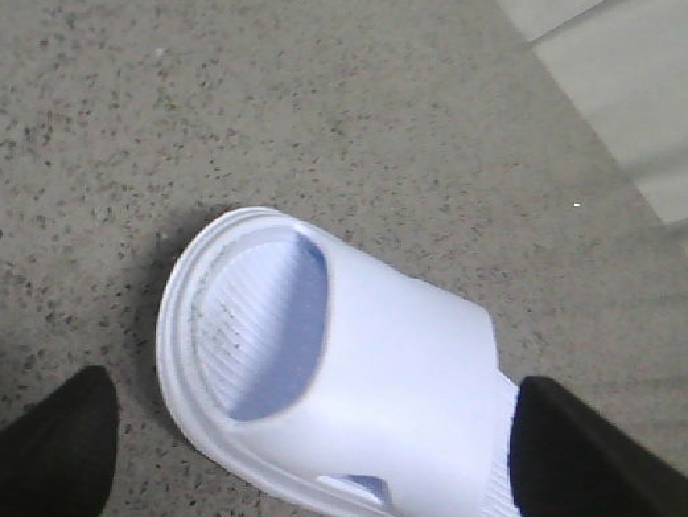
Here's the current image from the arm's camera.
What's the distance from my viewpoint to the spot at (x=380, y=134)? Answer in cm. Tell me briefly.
The depth is 34.0 cm.
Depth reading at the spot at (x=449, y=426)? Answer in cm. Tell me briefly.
It's 23.0 cm away.
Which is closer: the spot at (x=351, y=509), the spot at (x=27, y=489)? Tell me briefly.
Going with the spot at (x=27, y=489).
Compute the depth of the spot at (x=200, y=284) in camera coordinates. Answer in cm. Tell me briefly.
Around 19.8 cm.
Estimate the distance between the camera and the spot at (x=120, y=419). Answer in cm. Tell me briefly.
20.3 cm, roughly.
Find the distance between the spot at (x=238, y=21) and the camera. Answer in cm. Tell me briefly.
Maybe 28.2 cm.
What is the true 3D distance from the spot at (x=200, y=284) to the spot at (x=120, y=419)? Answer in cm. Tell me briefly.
It's about 4.9 cm.
